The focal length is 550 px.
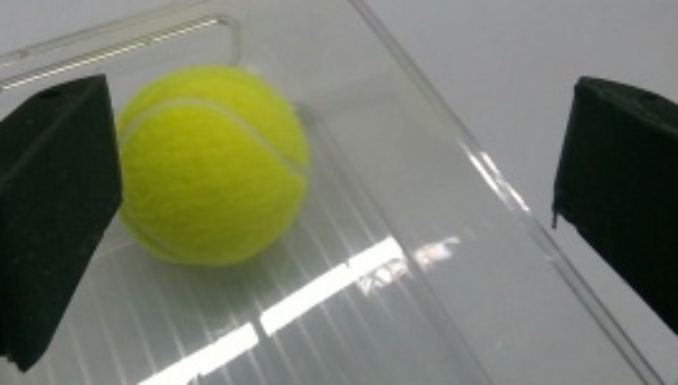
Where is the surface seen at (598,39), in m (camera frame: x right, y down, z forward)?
(0.136, -0.081, 0.293)

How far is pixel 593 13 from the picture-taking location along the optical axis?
0.302 meters

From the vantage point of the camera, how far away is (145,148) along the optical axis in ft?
0.501

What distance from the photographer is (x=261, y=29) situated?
0.260 metres

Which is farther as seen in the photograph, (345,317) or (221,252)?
(345,317)

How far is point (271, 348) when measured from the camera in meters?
0.189

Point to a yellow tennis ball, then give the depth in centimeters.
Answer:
[211,163], 15.4 centimeters

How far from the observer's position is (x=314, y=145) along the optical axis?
0.761 feet

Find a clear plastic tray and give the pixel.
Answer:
[426,333]

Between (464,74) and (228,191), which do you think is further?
(464,74)

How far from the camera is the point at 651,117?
82 millimetres

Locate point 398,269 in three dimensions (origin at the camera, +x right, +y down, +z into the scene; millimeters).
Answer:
(22, 29, 211)

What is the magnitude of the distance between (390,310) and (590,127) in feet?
0.410

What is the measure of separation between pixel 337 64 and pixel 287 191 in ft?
0.342

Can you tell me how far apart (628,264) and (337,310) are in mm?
125

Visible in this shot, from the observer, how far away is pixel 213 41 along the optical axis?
247 millimetres

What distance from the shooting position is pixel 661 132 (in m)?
0.079

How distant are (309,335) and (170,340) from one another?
47 millimetres

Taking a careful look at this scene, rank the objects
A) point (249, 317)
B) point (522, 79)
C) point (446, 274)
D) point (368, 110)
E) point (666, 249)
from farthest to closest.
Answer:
point (522, 79), point (368, 110), point (446, 274), point (249, 317), point (666, 249)
